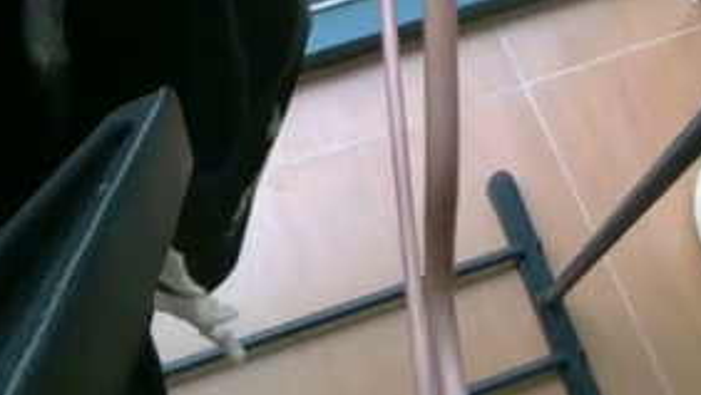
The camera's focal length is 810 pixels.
What's the range from the camera to pixel (535, 378) (feet)? Format: JSON

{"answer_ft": 3.8}

Tell me the distance between pixel (493, 145) and pixel (535, 378). I need it in feet. Format: JSON

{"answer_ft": 1.2}

Tell me how far into the scene pixel (493, 38) sits, measured from the camera. I need it in feet. Format: JSON

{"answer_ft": 4.4}

Depth reading at pixel (334, 187) (feet)? Format: JSON

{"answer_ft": 4.2}

How far away does pixel (254, 319) sit from the point where this was shot (feet)? Format: JSON

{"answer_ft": 4.0}

